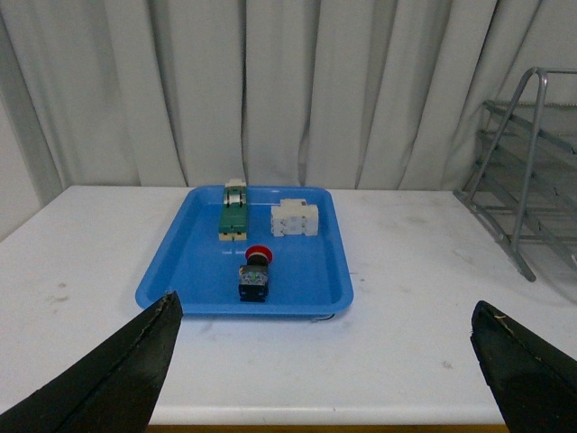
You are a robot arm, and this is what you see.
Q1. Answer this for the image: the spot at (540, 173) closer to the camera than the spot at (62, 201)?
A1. yes

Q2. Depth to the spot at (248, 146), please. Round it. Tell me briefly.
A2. 69 cm.

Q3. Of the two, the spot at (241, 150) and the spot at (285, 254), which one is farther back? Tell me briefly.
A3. My answer is the spot at (241, 150).

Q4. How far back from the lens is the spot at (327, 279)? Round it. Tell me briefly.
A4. It's roughly 51 cm from the lens.

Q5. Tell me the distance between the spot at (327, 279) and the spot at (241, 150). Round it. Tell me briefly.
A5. My estimate is 32 cm.

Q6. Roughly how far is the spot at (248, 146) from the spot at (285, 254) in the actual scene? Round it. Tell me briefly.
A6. Close to 25 cm.

